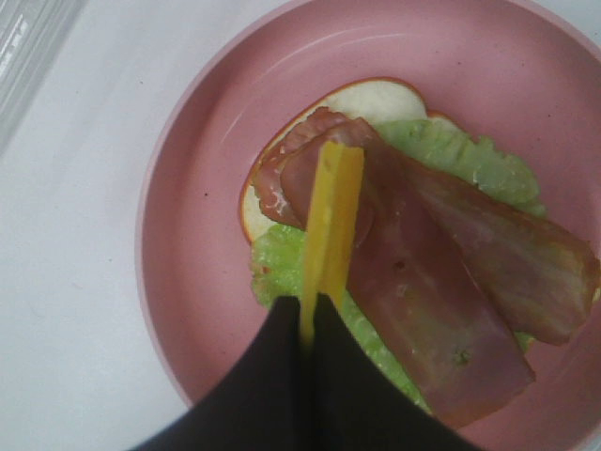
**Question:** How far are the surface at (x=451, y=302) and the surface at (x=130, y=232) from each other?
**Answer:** Approximately 14.3 cm

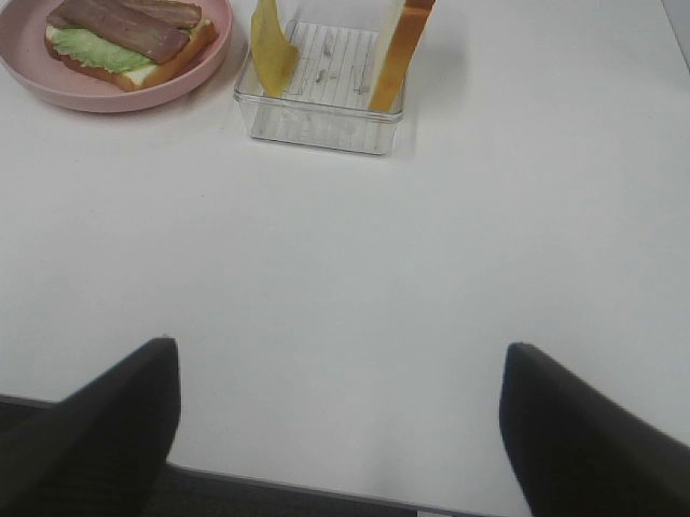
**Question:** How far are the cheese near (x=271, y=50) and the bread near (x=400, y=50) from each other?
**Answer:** Approximately 12.3 cm

